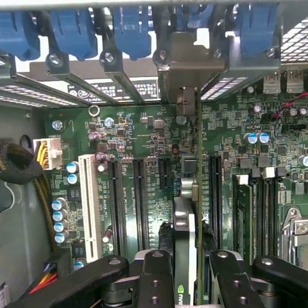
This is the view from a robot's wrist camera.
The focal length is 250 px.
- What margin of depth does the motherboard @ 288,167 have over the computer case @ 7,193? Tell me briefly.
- Approximately 1.4 inches.
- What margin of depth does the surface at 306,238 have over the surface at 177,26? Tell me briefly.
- Approximately 4.4 inches.
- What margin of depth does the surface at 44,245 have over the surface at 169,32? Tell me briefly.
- Approximately 4.5 inches.
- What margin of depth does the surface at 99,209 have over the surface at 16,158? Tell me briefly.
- Approximately 1.9 inches.
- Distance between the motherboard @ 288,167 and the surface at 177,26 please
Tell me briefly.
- It comes to 6.4 inches.
